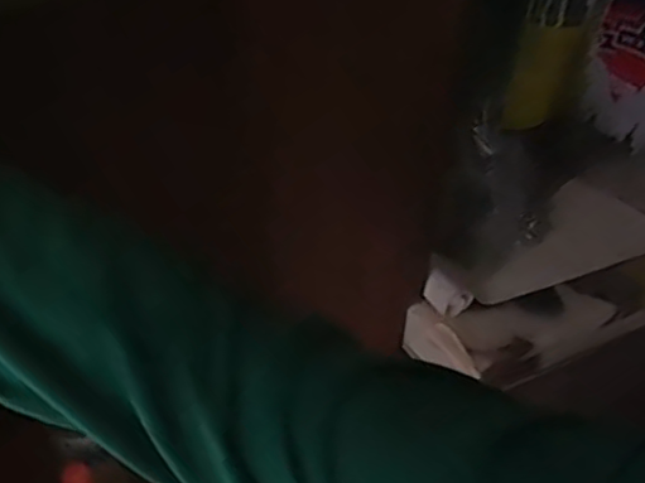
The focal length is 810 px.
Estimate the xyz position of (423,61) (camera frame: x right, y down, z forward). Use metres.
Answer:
(0.078, -0.142, 0.655)

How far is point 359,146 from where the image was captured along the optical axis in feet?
2.323

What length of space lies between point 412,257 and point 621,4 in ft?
1.114

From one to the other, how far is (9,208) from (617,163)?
0.761 meters

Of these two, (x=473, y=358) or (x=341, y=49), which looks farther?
(x=473, y=358)

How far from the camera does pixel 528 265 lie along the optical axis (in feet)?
3.740

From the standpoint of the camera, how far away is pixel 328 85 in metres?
0.681

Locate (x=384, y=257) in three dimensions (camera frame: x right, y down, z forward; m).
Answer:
(0.057, 0.016, 0.772)

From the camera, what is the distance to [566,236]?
1.056 m

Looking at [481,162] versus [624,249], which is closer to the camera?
[481,162]

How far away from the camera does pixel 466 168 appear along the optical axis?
712mm

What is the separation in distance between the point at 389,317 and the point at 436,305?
0.055 meters

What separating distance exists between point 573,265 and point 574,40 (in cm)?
33.7

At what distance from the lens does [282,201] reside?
76.8 centimetres

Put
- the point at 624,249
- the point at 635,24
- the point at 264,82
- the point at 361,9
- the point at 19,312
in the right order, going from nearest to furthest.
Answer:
the point at 19,312 → the point at 361,9 → the point at 264,82 → the point at 635,24 → the point at 624,249

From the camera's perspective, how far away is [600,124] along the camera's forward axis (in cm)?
90.4

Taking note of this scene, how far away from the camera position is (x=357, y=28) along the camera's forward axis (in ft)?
2.084

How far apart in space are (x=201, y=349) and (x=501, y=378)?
1.659 feet

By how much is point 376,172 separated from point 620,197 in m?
0.345

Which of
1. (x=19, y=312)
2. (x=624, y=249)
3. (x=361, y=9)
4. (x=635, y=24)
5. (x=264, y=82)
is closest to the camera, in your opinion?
(x=19, y=312)

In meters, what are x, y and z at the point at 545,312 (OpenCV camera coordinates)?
(0.210, 0.068, 0.796)

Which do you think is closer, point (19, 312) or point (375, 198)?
point (19, 312)

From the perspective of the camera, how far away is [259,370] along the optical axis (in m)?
0.287
